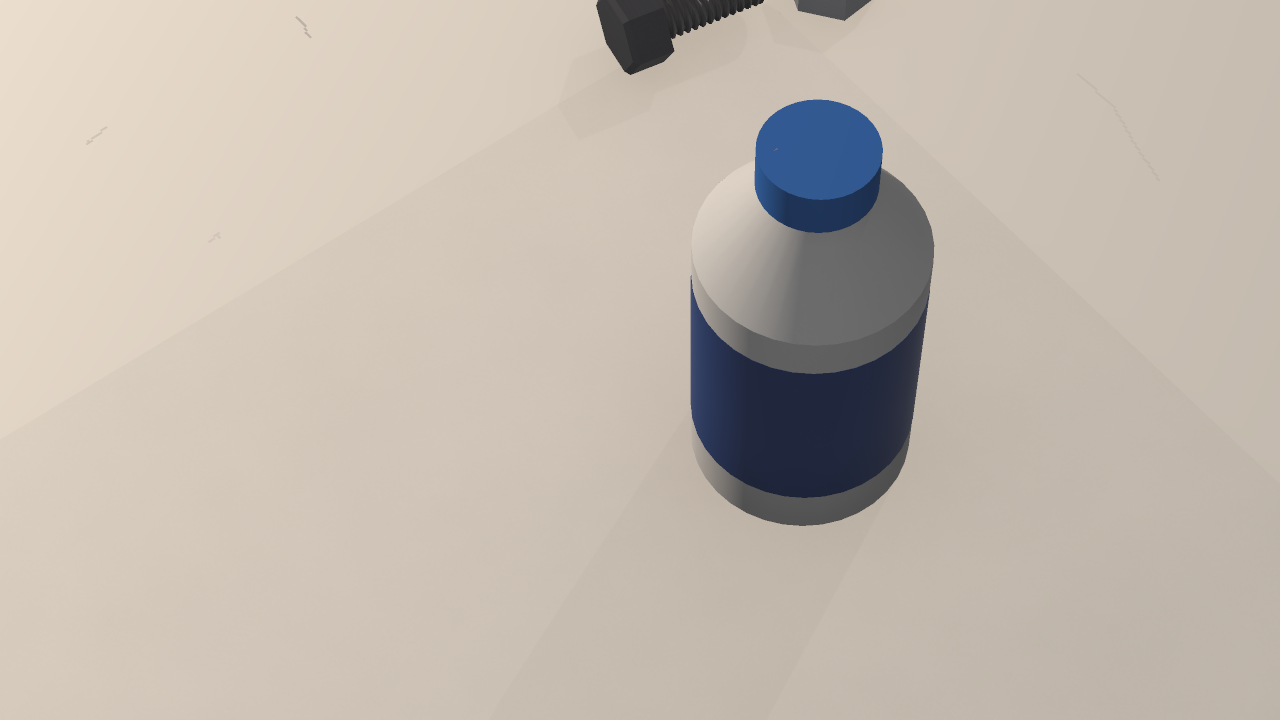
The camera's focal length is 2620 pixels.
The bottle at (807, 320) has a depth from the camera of 63 centimetres.
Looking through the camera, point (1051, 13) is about 81 centimetres away.
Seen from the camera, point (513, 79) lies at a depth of 79 centimetres.
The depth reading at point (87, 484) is 72 centimetres.
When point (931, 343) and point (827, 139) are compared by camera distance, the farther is point (931, 343).
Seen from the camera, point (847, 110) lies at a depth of 62 centimetres.
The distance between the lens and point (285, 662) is 69 centimetres.
